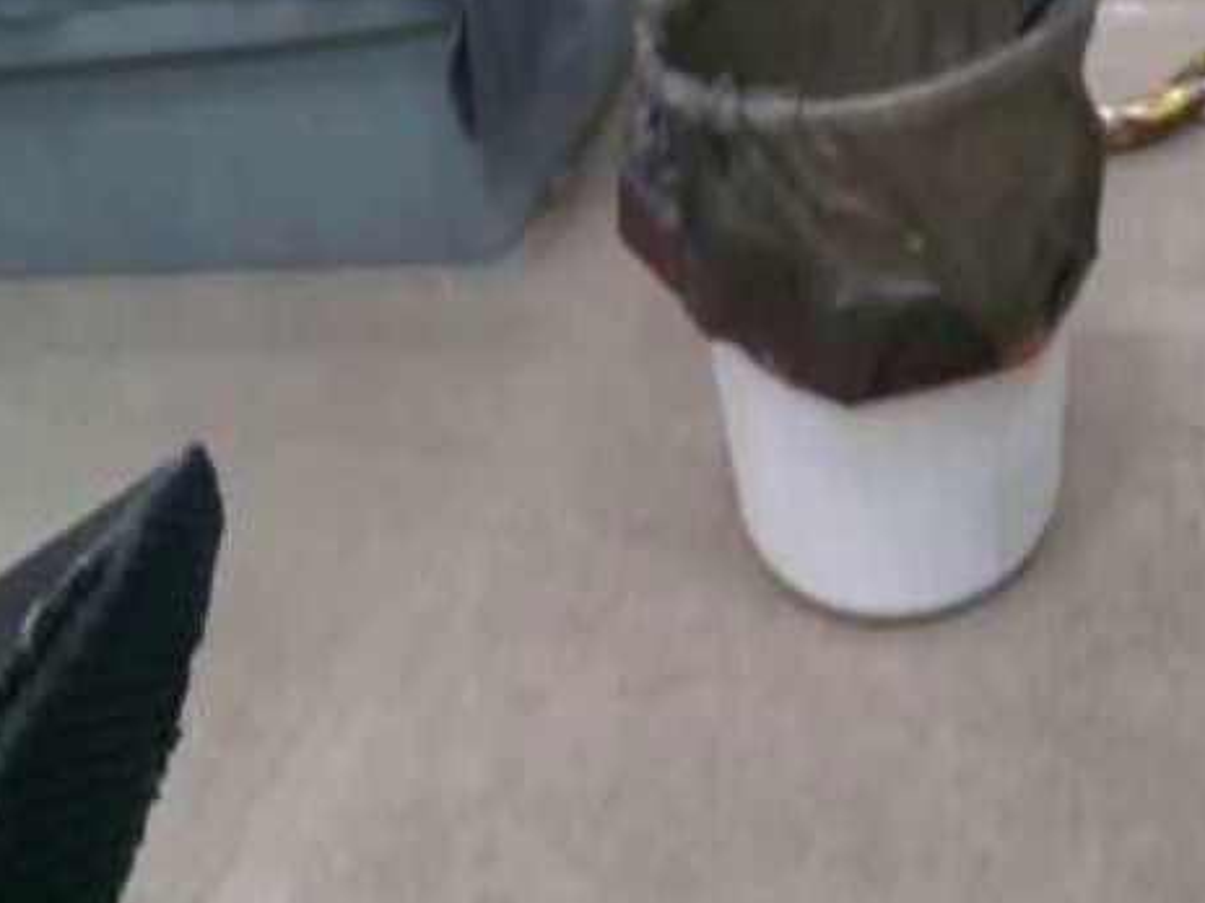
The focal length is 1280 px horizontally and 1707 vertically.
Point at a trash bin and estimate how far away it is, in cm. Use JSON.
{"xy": [860, 136], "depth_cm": 56.5}
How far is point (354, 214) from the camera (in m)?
1.126
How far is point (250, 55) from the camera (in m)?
1.062
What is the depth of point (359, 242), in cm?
113.8
